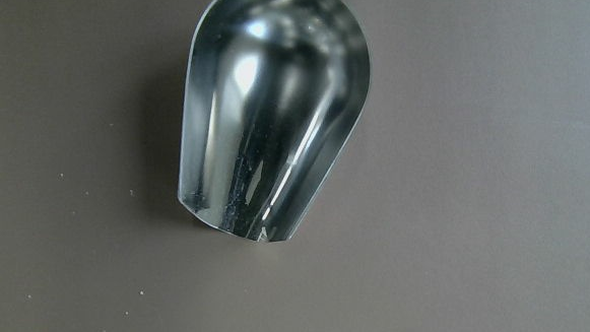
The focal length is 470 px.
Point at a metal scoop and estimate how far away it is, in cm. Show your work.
Position in the image: (278, 70)
Edge pixels: (184, 109), (356, 121)
Apparent size = √((356 - 184)² + (121 - 109)²) = 172 px
Actual size ≈ 9.6 cm
Depth = focal length × actual size / apparent size = 470 × 9.6 / 172 = 26.2 cm
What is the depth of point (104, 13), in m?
0.285
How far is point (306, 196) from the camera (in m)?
0.278
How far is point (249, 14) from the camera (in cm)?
25.8
